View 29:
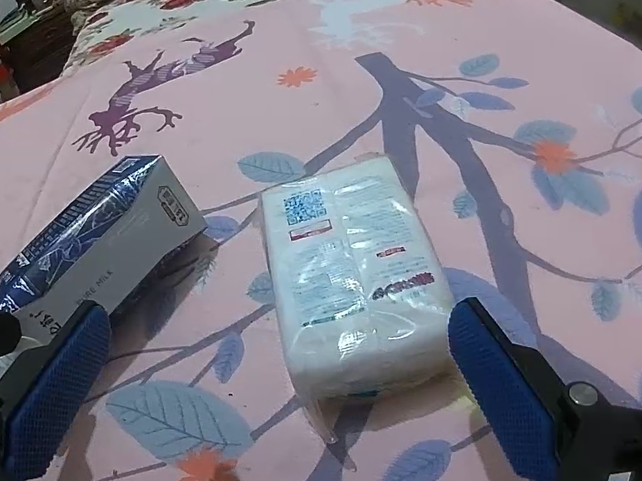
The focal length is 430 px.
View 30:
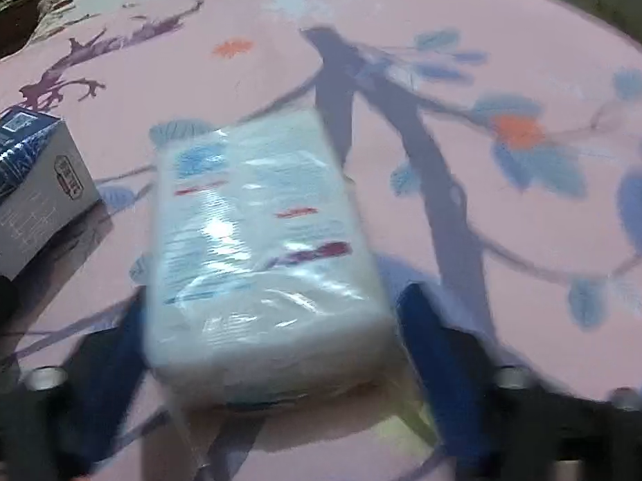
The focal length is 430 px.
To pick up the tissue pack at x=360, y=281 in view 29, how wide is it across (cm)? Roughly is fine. 6 cm, roughly.
